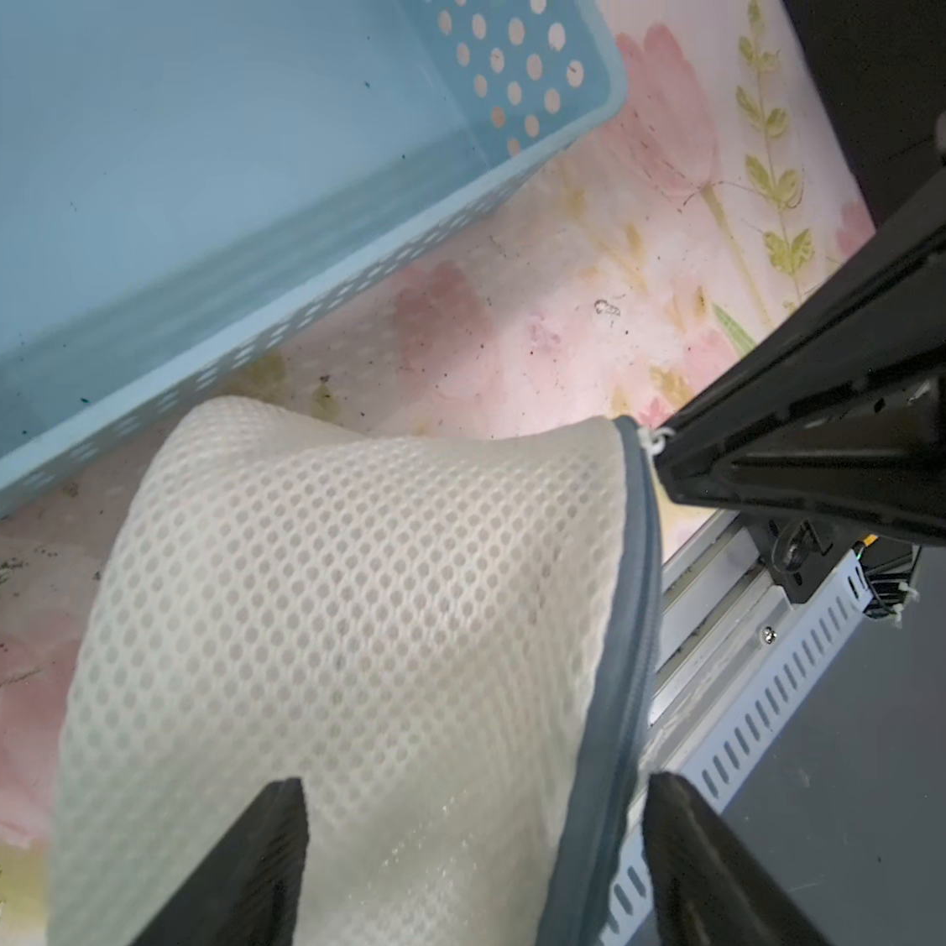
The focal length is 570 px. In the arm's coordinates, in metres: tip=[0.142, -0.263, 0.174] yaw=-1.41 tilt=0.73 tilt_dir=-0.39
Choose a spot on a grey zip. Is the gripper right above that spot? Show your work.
Grey zip: at (634, 609)
Where the gripper would land: (316, 668)
Offset right in the picture ≈ 0.030 m
Offset up in the picture ≈ 0.031 m
Picture right, in the arm's axes = (cos(yaw), sin(yaw)) = (cos(-1.41), sin(-1.41)) = (0.160, -0.987)
Picture up, in the arm's axes = (-sin(yaw), cos(yaw)) = (0.987, 0.160)
Move = offset right × picture right + offset up × picture up = 0.030 × (0.160, -0.987) + 0.031 × (0.987, 0.160) = (0.035, -0.025) m
Goal = tip + move = (0.142, -0.263) + (0.035, -0.025) = (0.177, -0.288) m
Length of the move = √(0.035² + (-0.025)²) = 0.043 m
Lined up (within 0.02 m)? 0.043 ≥ 0.02, so no
